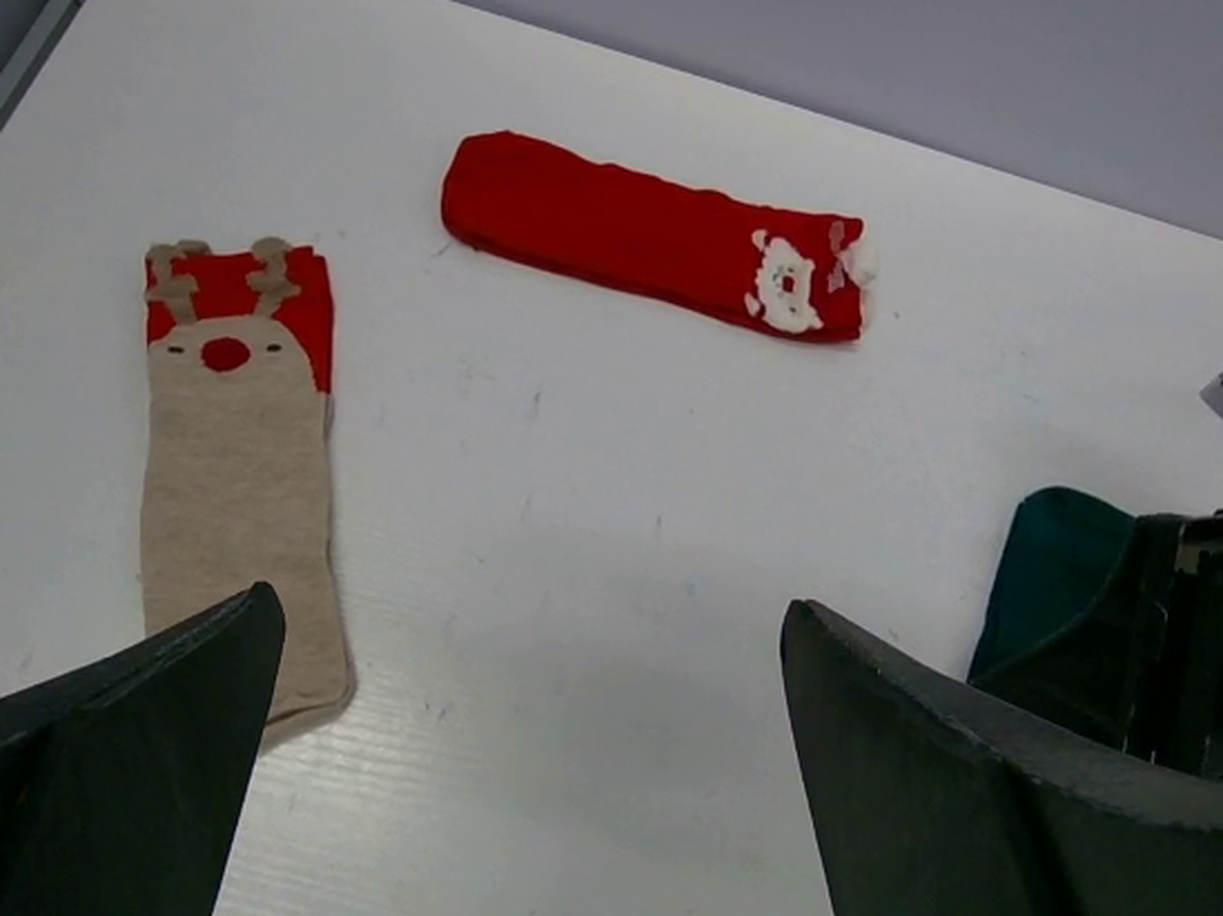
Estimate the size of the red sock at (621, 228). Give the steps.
Actual size ~ 23.9 cm
Edge pixels: (443, 184), (865, 289)
Size in pixels = sqrt((865 - 443)**2 + (289 - 184)**2) = 435 px
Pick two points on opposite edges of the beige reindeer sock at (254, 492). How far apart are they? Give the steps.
Actual size ~ 7.7 cm
Edge pixels: (145, 498), (328, 489)
Size in pixels = sqrt((328 - 145)**2 + (498 - 489)**2) = 183 px
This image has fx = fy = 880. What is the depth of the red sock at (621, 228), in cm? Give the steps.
Distance from the camera = focal length * actual size / size in pixels = 880 * 23.9 / 435 = 48.3 cm
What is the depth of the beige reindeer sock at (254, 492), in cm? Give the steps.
Distance from the camera = focal length * actual size / size in pixels = 880 * 7.7 / 183 = 37.0 cm
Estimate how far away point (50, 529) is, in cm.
37.0
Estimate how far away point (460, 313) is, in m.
0.451
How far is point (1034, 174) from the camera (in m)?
0.577
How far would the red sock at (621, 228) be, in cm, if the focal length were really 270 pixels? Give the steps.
Distance from the camera = focal length * actual size / size in pixels = 270 * 23.9 / 435 = 14.8 cm
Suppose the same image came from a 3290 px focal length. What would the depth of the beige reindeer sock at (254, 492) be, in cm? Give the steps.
Distance from the camera = focal length * actual size / size in pixels = 3290 * 7.7 / 183 = 138.4 cm
